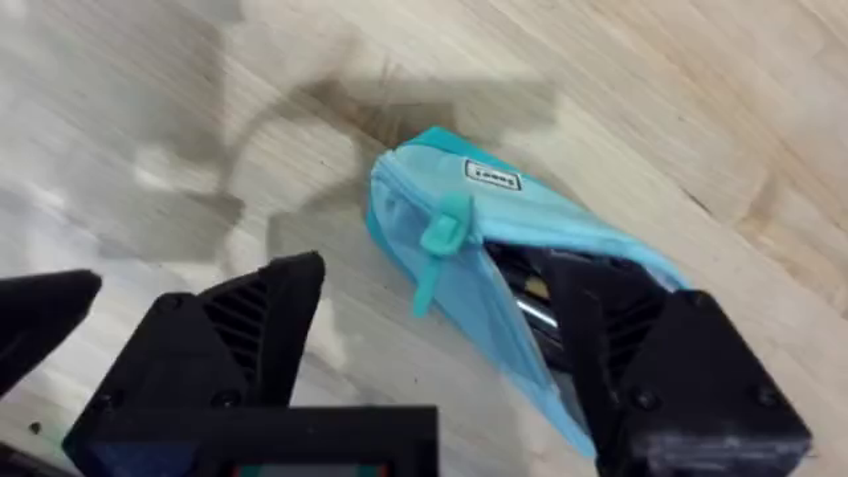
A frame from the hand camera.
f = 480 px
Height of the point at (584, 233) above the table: 10.6 centimeters
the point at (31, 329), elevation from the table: 16.9 centimeters
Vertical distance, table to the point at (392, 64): 0.0 centimeters
